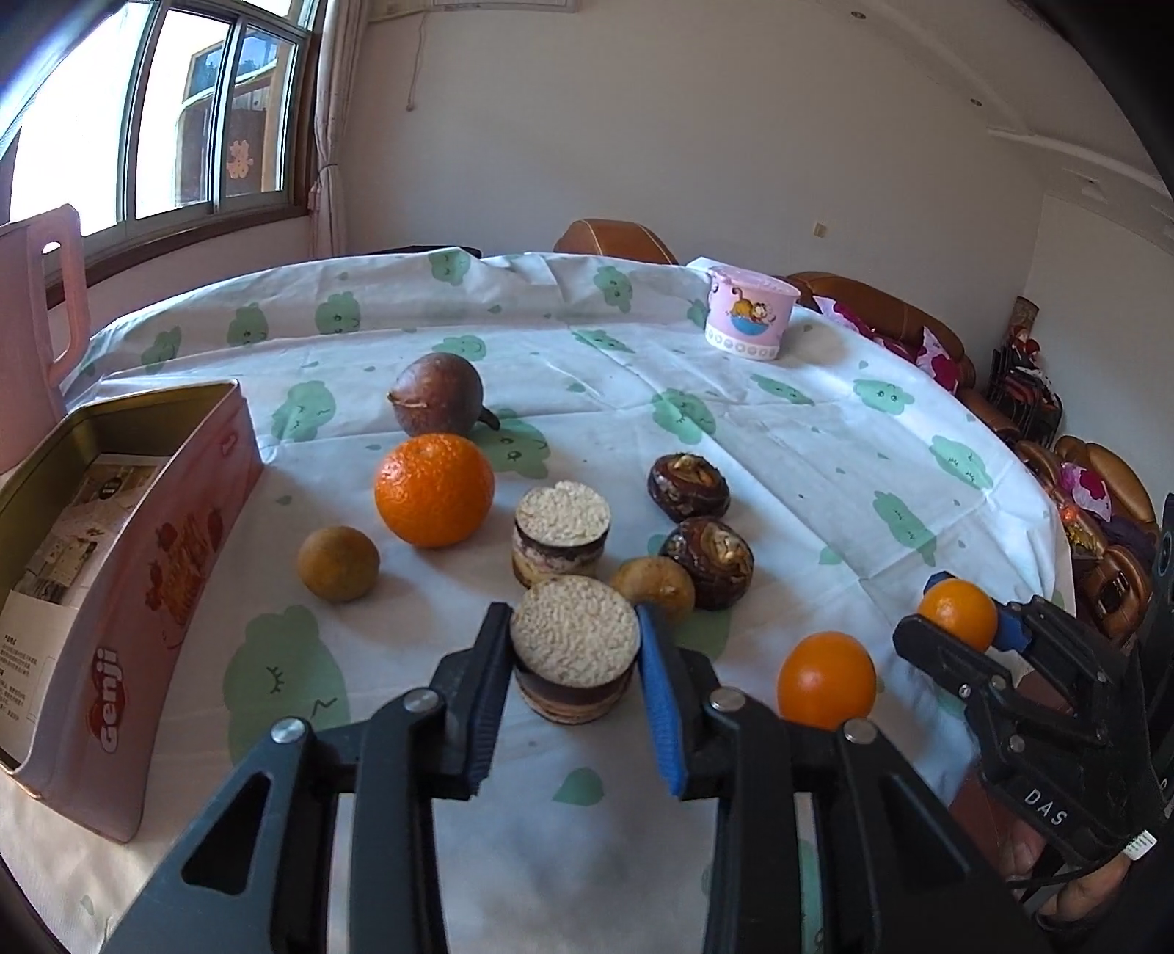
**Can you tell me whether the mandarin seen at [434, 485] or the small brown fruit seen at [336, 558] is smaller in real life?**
the small brown fruit

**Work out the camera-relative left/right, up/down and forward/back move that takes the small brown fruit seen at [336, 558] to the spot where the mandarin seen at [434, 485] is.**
right: 28 mm; up: 24 mm; forward: 20 mm

